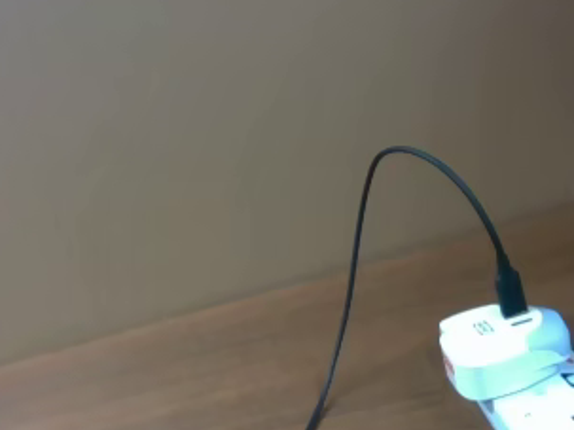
Input: Where should a text box go to avoid covering the white adapter at pixel (506,353), left or right?
Output: left
Input: If this photo were rotated 360 degrees, which side would the white adapter at pixel (506,353) be on, right or left?
Output: right
